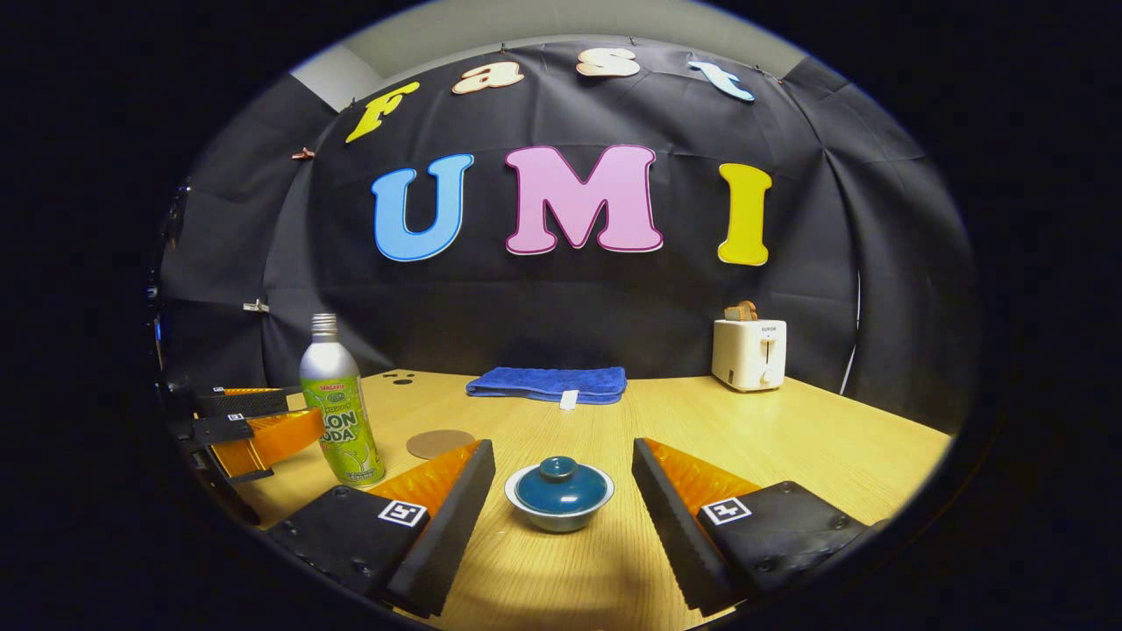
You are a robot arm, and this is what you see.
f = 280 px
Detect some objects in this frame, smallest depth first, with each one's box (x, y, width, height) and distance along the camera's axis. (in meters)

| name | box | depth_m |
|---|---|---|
| blue lidded bowl | [505, 456, 109, 76] | 0.161 |
| round brown coaster | [406, 429, 69, 30] | 0.333 |
| white toaster | [712, 320, 74, 72] | 0.518 |
| pink letter M | [506, 145, 157, 110] | 0.607 |
| blue towel | [466, 367, 160, 37] | 0.607 |
| orange letter | [718, 163, 53, 103] | 0.616 |
| blue letter U | [371, 154, 102, 108] | 0.653 |

